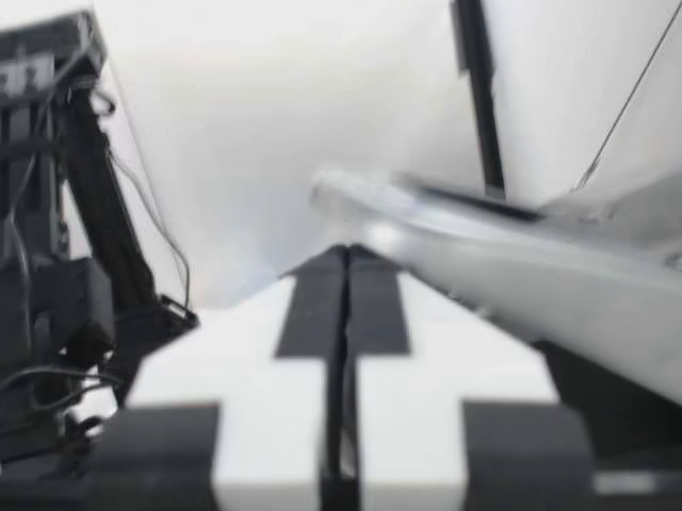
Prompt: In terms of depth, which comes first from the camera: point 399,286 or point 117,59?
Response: Point 399,286.

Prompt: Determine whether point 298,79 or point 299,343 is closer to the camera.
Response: Point 299,343.

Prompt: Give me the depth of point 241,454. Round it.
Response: 6 cm.

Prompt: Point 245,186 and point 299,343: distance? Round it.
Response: 82 cm.

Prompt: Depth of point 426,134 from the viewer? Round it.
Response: 77 cm.

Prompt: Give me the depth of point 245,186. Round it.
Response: 88 cm.

